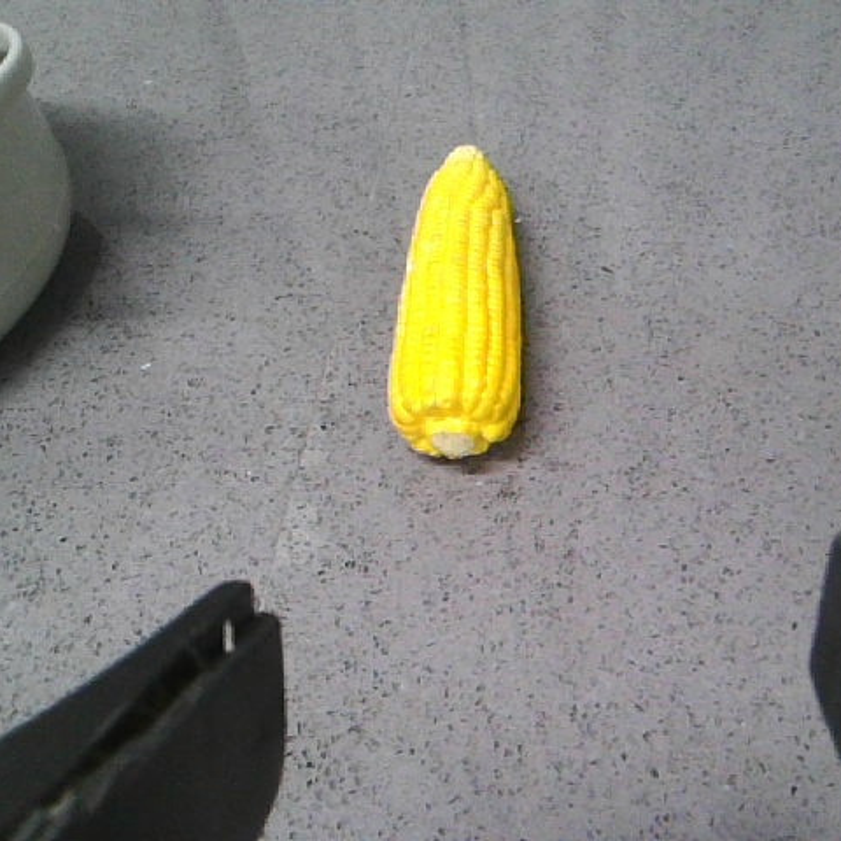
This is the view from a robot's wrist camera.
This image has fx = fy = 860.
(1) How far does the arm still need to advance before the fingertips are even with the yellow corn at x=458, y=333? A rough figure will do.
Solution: 22 centimetres.
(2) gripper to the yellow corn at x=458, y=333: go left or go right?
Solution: Left.
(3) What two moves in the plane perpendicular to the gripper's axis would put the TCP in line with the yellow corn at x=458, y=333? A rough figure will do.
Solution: 3 centimetres to the left, then 2 centimetres down.
